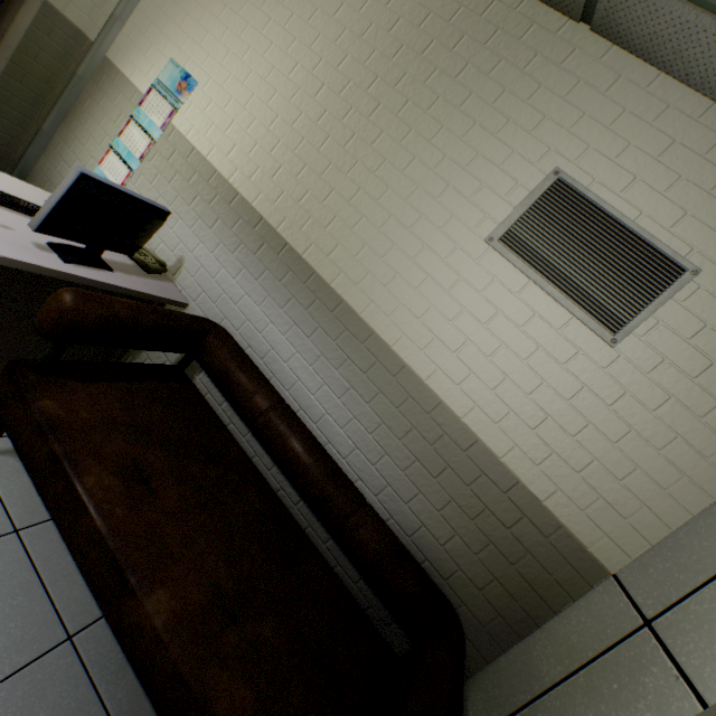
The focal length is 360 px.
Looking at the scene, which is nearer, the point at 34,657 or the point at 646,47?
the point at 34,657

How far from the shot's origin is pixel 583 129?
5.41ft

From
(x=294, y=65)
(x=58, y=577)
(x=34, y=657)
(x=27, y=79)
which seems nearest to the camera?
(x=34, y=657)

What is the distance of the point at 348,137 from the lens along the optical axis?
79.4 inches

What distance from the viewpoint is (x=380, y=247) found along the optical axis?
6.31ft

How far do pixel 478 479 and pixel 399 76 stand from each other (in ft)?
7.03

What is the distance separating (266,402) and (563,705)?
1685 mm

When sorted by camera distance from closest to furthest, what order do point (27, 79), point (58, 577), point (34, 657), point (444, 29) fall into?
point (34, 657) < point (58, 577) < point (444, 29) < point (27, 79)

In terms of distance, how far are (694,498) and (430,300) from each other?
4.49 ft

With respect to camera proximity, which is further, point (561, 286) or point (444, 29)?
point (444, 29)

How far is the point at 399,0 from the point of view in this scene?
1962 mm

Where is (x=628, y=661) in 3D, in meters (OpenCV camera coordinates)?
(0.87, 0.98, 1.16)

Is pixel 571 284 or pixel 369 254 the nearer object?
pixel 571 284

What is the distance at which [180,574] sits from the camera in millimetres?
1309

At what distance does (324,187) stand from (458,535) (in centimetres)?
197

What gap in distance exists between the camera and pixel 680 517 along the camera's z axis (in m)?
1.46

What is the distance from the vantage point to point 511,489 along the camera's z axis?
5.46 ft

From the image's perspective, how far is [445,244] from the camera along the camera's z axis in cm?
182

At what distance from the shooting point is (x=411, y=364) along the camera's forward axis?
6.03ft

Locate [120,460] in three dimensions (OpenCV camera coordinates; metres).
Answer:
(-0.99, 0.42, 1.48)

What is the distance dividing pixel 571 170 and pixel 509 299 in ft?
2.11

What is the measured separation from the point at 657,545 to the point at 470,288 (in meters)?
1.33

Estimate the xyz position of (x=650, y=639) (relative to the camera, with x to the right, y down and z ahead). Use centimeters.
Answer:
(95, 91, 116)
